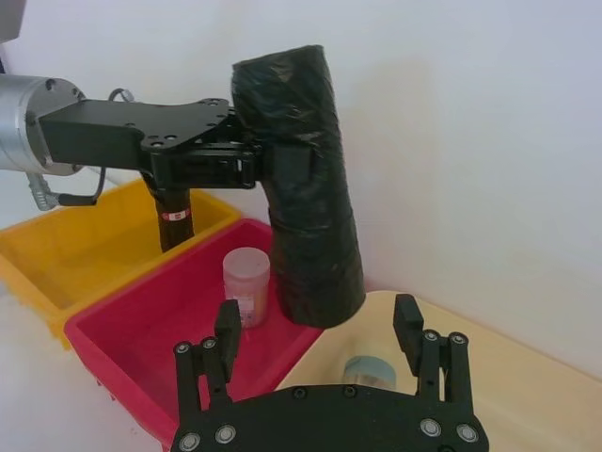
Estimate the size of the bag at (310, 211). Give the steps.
Real size ~ 15.2 cm
Opposite edges: (273, 53), (337, 325)
Size in pixels = sqrt((337 - 273)**2 + (325 - 53)**2) = 279 px
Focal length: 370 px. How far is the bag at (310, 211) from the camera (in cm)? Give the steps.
Depth = focal length * real size / size in pixels = 370 * 15.2 / 279 = 20.2 cm
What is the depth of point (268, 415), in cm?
10.4
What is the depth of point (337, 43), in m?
0.33
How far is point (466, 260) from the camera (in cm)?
34.2
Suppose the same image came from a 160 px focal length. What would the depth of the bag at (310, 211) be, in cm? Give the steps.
Depth = focal length * real size / size in pixels = 160 * 15.2 / 279 = 8.7 cm
